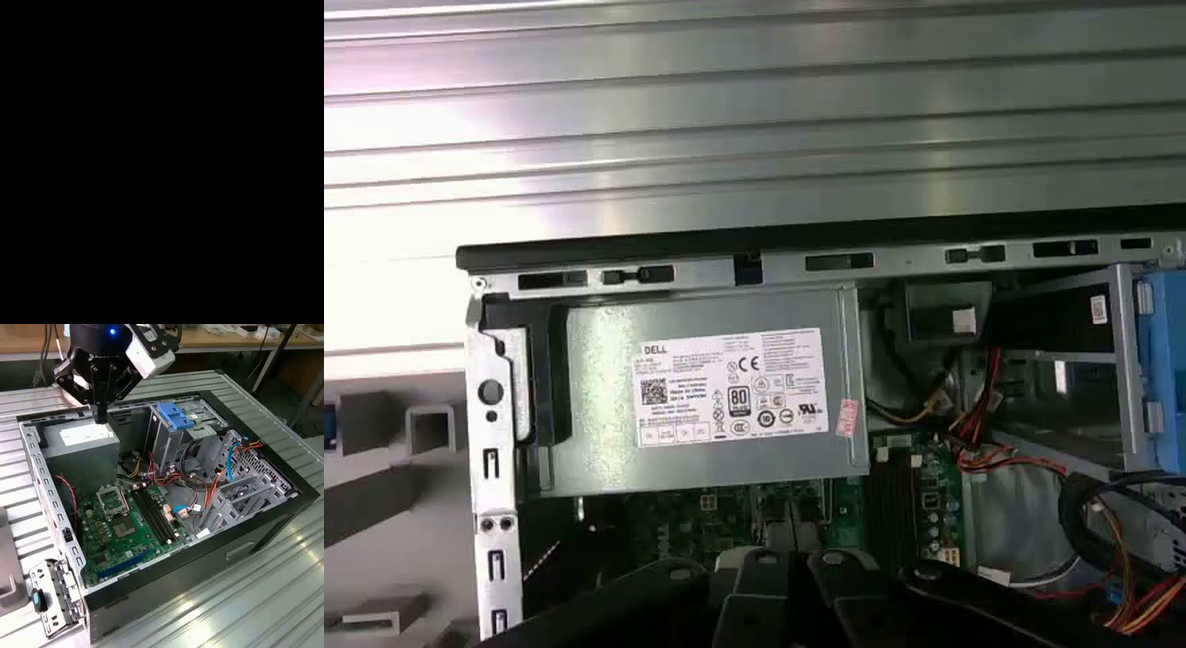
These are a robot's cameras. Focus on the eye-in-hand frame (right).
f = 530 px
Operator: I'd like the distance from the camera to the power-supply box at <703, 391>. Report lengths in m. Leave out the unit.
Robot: 0.214
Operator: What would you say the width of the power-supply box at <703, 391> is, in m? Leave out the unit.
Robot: 0.076
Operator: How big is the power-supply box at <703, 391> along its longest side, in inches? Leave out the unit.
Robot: 4.6
